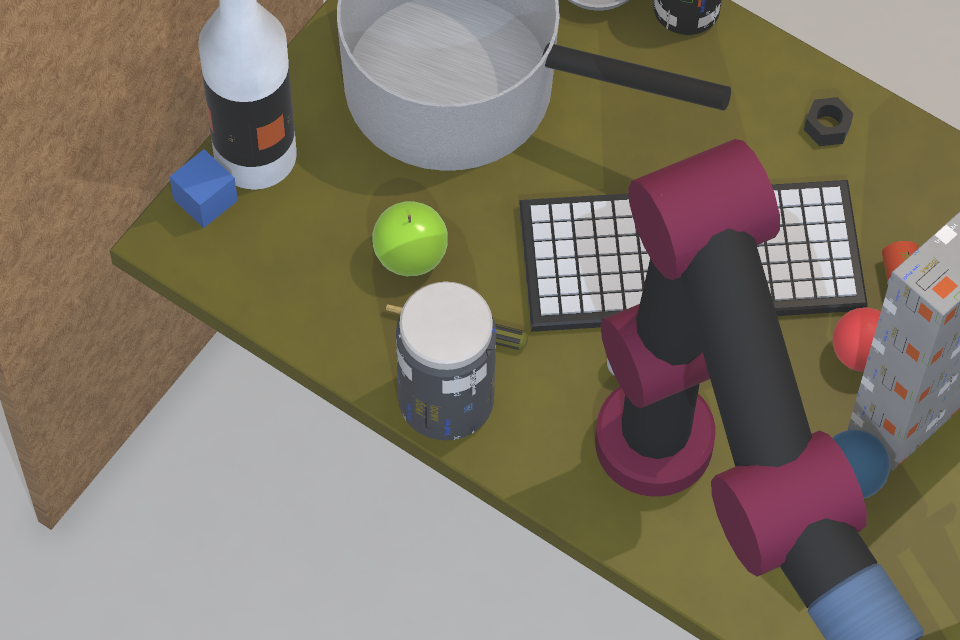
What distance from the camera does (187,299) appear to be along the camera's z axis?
8.468 feet

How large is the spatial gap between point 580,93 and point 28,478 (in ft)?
3.138

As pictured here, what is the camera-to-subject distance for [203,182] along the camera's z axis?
2588mm

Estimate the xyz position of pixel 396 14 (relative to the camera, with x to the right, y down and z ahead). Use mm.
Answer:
(-79, -288, 2719)

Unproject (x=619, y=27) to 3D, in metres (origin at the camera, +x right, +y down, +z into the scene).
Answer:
(0.132, -0.276, 2.719)

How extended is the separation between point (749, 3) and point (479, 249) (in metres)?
1.273

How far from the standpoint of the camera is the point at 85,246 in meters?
3.060

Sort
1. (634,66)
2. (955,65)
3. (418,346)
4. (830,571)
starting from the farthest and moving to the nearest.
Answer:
(955,65)
(634,66)
(418,346)
(830,571)

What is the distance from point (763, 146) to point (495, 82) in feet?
0.839

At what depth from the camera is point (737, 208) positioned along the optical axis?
208.2 centimetres

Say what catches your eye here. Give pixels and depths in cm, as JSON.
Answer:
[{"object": "jar", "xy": [446, 361], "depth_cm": 238.6}, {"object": "cube", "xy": [203, 188], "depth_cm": 258.5}]

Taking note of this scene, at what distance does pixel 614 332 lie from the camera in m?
2.323

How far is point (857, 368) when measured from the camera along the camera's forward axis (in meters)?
2.525

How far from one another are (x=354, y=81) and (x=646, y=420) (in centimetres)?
43.1

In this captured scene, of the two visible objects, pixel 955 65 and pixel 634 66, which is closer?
pixel 634 66

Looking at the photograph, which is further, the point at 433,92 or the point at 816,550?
the point at 433,92

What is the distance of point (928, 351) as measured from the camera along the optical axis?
230.8cm

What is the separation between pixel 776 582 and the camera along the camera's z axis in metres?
2.458
